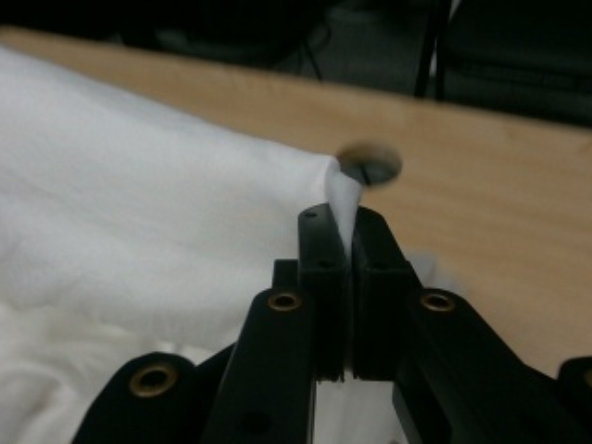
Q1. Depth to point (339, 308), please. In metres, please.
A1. roughly 0.080 m

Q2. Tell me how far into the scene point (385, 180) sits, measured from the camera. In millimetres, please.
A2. roughly 278 mm

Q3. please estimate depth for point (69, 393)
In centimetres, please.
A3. roughly 19.8 cm

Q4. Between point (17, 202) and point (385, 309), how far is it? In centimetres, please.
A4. roughly 16.2 cm

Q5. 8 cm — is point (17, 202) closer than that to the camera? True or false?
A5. false

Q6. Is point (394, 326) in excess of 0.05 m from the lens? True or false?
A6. true

